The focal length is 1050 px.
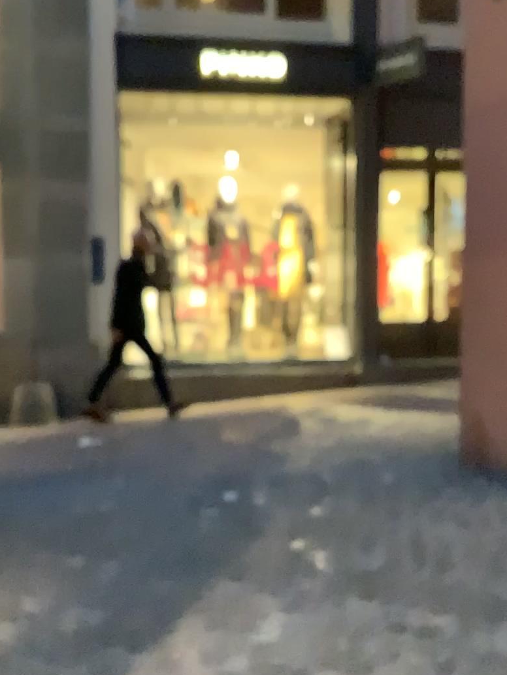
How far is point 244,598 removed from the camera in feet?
11.9

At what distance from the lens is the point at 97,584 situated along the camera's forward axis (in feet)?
12.7

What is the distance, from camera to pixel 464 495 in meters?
4.77

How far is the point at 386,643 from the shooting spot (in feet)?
10.4

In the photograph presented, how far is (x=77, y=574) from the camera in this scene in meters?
4.01
